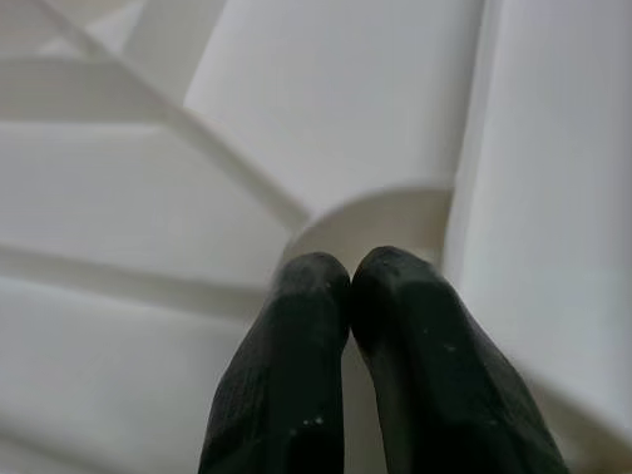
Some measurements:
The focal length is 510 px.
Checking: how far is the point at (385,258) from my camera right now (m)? 0.086
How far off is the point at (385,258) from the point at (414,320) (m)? 0.020
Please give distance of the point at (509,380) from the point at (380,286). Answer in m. 0.024
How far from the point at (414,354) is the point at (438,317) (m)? 0.008
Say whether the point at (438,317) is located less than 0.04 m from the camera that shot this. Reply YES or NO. NO
